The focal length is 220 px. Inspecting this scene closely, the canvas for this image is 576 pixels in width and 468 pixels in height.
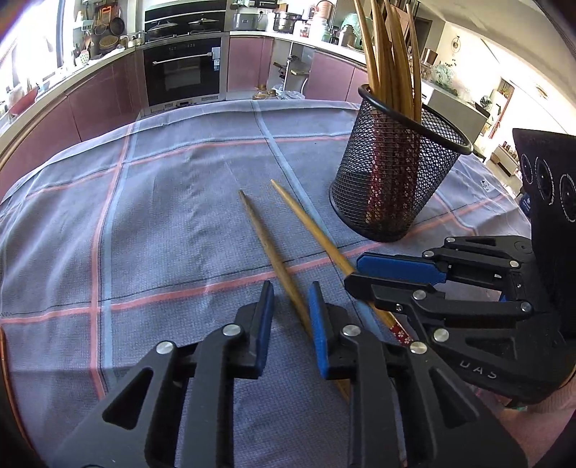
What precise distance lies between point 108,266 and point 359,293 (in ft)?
0.54

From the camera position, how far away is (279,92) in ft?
4.80

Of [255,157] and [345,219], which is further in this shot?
[255,157]

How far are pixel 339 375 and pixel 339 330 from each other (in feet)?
0.06

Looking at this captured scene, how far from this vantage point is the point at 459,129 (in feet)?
2.11

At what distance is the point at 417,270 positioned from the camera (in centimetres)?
11.6

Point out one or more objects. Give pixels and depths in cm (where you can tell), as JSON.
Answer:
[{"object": "mesh holder", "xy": [392, 179]}, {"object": "checked cloth", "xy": [162, 215], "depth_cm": 14.2}, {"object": "darker chopstick", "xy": [262, 237], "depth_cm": 14.7}]

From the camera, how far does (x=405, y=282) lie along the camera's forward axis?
0.10 meters

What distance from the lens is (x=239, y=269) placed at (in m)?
0.13

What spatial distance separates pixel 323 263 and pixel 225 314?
7.0cm

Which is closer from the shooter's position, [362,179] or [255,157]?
[362,179]

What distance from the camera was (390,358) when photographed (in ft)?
0.21

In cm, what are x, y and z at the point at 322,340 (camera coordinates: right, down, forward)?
(1.2, 3.9, 7.4)

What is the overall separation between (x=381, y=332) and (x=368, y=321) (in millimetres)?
12

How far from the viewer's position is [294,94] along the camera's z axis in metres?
1.38

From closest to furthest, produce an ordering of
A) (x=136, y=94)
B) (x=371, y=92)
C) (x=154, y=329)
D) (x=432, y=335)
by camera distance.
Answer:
(x=432, y=335) → (x=154, y=329) → (x=371, y=92) → (x=136, y=94)

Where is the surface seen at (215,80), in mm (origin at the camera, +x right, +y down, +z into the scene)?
(-734, -1486, 1701)

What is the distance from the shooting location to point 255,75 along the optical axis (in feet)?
5.97
